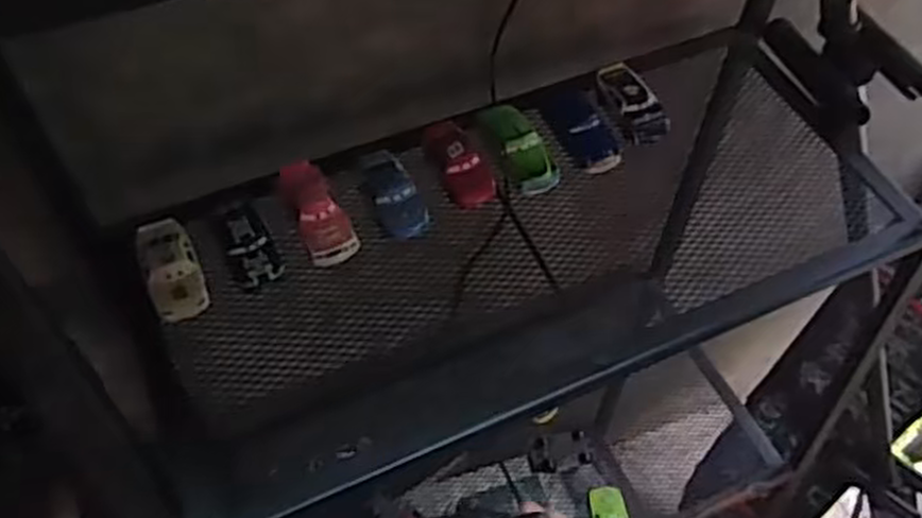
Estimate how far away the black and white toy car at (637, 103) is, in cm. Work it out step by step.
Edge pixels: (609, 65), (655, 142)
Physical size ≈ 7.1 cm
Apparent size = √((655 - 609)² + (142 - 65)²) = 90 px
Focal length ≈ 850 px
Depth = focal length · physical size / apparent size = 850 · 7.1 / 90 = 67.1 cm
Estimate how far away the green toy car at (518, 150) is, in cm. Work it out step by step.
Edge pixels: (494, 105), (545, 192)
Physical size ≈ 7.5 cm
Apparent size = √((545 - 494)² + (192 - 105)²) = 101 px
Depth = focal length · physical size / apparent size = 850 · 7.5 / 101 = 63.1 cm
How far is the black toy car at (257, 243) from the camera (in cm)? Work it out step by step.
Edge pixels: (231, 209), (265, 282)
Physical size ≈ 5.5 cm
Apparent size = √((265 - 231)² + (282 - 209)²) = 81 px
Depth = focal length · physical size / apparent size = 850 · 5.5 / 81 = 57.7 cm
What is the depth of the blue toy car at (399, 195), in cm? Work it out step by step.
Edge pixels: (372, 154), (414, 237)
Physical size ≈ 6.7 cm
Apparent size = √((414 - 372)² + (237 - 154)²) = 93 px
Depth = focal length · physical size / apparent size = 850 · 6.7 / 93 = 61.2 cm
